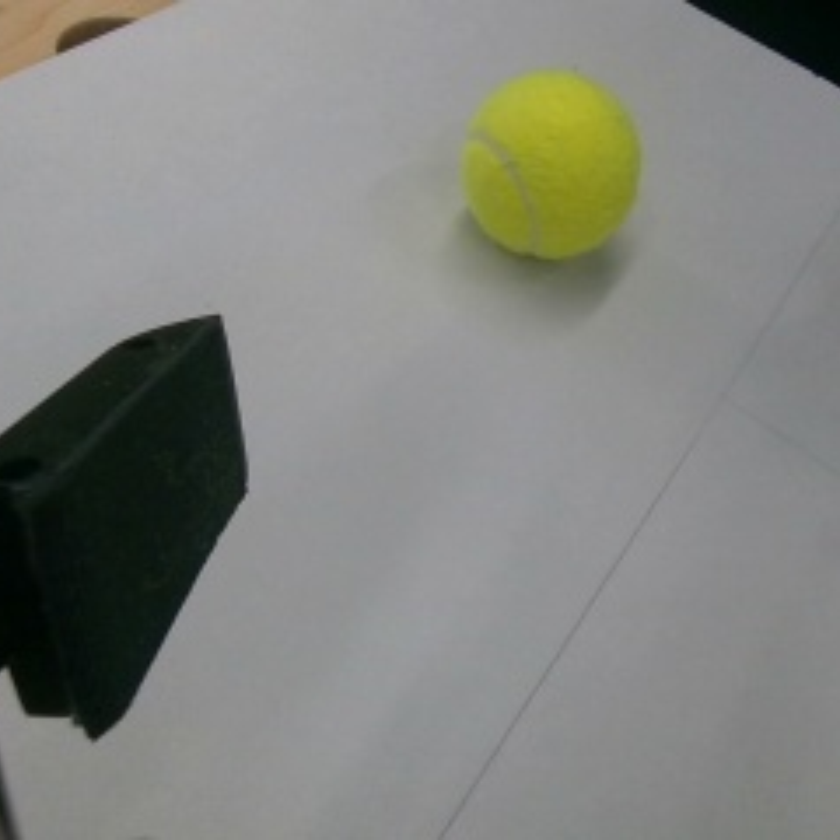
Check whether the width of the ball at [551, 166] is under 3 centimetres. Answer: no
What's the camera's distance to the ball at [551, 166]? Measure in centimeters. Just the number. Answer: 25.6
